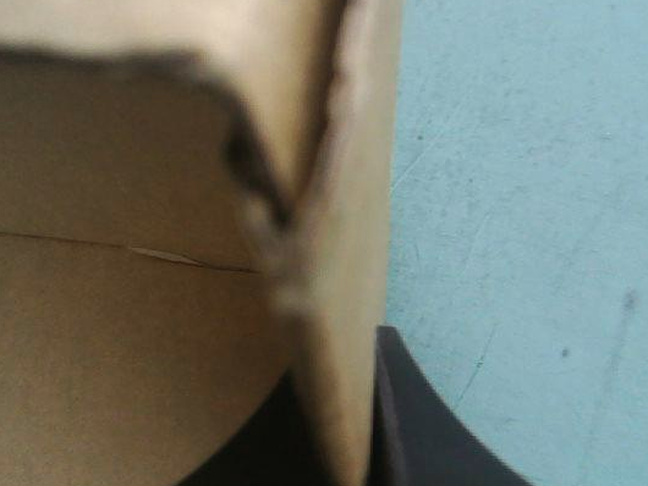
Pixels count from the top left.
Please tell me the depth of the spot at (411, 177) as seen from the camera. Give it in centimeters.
The spot at (411, 177) sits about 28.0 cm away.
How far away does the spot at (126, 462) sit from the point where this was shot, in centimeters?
Depth: 23.6 cm.
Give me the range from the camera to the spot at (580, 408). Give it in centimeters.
Somewhere near 25.9 cm.
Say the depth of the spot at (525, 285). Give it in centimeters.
26.9 cm or so.
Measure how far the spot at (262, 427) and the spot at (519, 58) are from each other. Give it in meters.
About 0.257 m.
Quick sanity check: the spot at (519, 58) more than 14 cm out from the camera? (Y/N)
Y
